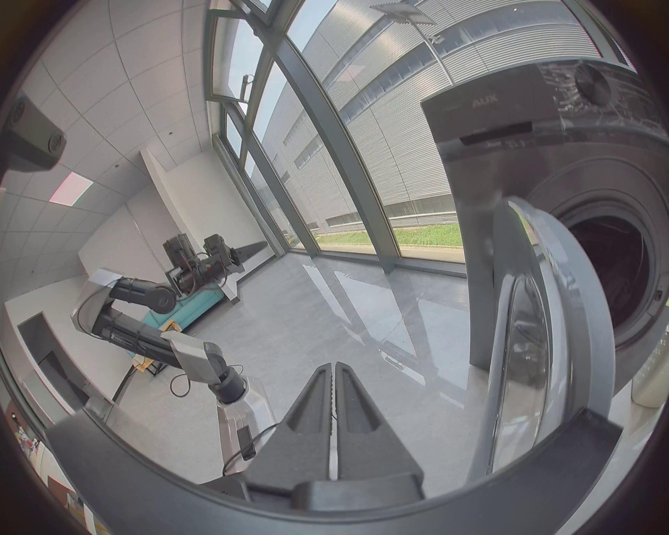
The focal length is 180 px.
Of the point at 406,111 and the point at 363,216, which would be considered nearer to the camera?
the point at 406,111

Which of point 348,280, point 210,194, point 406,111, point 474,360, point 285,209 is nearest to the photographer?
point 474,360

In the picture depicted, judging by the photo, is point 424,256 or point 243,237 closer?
point 424,256

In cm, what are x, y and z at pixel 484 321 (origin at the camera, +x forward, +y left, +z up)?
(39.0, -40.9, -14.6)

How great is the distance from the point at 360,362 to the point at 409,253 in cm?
86.3

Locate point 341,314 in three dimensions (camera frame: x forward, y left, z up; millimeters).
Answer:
(1247, -60, -334)

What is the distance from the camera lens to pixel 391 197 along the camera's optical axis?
1.124 metres

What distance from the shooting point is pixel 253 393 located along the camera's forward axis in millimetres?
377

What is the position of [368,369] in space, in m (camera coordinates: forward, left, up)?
(0.782, -0.165, -0.483)

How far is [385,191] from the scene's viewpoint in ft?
3.702

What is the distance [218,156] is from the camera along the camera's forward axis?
300.1cm

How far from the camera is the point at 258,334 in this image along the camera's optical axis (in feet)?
5.122

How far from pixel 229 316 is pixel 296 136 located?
2459mm

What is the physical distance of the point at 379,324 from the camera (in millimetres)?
995

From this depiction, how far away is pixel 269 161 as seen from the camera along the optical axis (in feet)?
6.972

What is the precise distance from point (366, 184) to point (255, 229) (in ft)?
10.153

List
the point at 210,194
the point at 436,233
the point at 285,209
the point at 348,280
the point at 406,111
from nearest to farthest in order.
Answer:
the point at 406,111 → the point at 436,233 → the point at 348,280 → the point at 285,209 → the point at 210,194

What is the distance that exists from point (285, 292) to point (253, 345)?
0.775 m

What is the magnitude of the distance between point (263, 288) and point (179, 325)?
1.832m

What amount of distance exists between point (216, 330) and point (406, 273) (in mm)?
2477

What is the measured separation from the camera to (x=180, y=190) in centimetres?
275.6

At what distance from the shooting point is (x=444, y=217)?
0.908 meters

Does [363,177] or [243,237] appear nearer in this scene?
[363,177]
